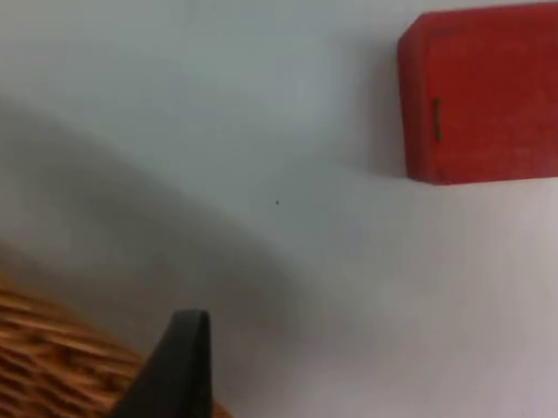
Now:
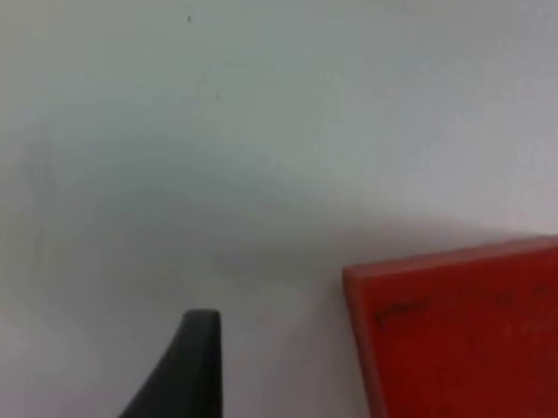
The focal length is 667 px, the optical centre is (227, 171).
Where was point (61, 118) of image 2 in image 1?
out of view
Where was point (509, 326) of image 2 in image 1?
[506, 48]
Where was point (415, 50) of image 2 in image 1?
out of view
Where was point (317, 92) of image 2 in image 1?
out of view
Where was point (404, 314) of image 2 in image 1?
[447, 38]
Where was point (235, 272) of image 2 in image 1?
[326, 42]
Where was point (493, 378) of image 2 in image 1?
[492, 76]
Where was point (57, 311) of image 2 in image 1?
[204, 60]
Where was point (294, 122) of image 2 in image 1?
out of view
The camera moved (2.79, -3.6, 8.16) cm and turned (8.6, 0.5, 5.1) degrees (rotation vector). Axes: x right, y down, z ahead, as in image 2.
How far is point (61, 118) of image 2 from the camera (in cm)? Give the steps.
Match in image 1: out of view, so can't triangulate
Depth ≈ 16.5 cm
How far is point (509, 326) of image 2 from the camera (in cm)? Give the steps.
Match in image 1: (506, 48)
Lens distortion: small
Corrected for the turn = (506, 48) rotated by (-8.6, -0.5, -5.1) degrees = (487, 126)
Disparity in y = 126 - 326 = -200 px
Pixels from centre = 126 - 171 = -45 px
Depth = (focal length × move down - pixels from centre × move ahead) / disparity = (667 × (-3.6) - (-45) × 8.16) / (-200) = (-2401.2 - (-367.2)) / (-200) = -2034 / (-200) = 10.2 cm
